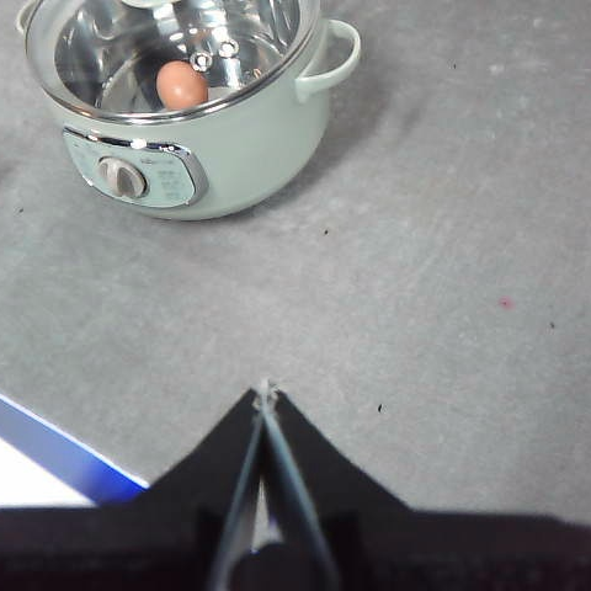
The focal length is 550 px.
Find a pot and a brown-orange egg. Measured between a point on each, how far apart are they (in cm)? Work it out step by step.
Pot: pixel (237, 137), depth ≈ 41.7 cm
Brown-orange egg: pixel (182, 84), depth ≈ 47.7 cm
Gap across the image ≈ 7.9 cm
Depth gap = 47.7 − 41.7 = 6.0 cm
Distance = √(gap across the image² + depth gap²) = √(7.9² + 6.0²) = 9.9 cm
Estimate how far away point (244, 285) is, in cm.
47.4
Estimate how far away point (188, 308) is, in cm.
46.9
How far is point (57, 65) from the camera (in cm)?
45.6
